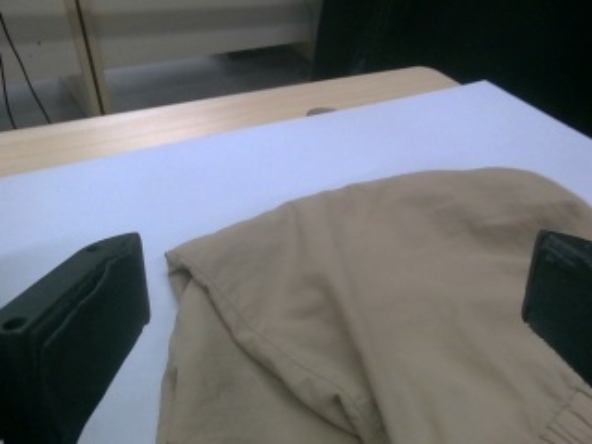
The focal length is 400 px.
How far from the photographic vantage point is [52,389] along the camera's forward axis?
0.200 ft

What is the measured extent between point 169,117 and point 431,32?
1.208 metres

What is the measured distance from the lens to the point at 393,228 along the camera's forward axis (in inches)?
12.08

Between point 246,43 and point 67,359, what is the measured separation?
168.3cm

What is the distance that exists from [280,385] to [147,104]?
1495 mm

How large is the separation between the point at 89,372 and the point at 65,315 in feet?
0.043

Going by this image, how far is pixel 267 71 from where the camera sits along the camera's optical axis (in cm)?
179.6

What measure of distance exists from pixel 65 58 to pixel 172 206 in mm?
1241

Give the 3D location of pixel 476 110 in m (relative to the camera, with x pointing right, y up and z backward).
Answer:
(0.214, 0.133, -0.475)

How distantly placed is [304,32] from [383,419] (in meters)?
1.737

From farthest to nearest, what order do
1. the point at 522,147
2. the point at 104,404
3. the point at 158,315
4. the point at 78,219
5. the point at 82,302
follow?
the point at 522,147 → the point at 78,219 → the point at 158,315 → the point at 104,404 → the point at 82,302

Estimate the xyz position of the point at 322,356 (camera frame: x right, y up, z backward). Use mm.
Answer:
(15, -74, -220)

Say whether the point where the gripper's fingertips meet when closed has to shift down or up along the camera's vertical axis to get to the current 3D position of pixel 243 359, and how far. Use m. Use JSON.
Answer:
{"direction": "down", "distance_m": 0.067}

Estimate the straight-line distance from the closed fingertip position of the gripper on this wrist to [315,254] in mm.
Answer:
163

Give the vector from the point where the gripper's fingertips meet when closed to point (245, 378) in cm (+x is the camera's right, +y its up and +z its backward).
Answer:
(-3.6, -7.4, -9.6)

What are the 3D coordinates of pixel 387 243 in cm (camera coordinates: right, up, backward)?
(6.7, -1.6, -29.5)

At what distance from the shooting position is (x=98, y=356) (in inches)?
2.91

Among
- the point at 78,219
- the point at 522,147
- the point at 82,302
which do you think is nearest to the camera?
the point at 82,302

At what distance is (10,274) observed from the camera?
0.781ft

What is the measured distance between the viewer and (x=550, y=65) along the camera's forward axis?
40.28 inches

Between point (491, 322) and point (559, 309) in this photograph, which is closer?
point (559, 309)

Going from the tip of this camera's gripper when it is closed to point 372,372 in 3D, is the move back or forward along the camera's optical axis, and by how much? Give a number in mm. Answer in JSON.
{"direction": "forward", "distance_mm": 90}

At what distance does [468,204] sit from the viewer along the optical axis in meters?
0.306

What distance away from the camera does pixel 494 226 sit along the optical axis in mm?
292

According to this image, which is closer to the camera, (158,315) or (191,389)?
(191,389)

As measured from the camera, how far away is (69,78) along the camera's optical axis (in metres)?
1.545

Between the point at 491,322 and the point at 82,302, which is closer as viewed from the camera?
the point at 82,302
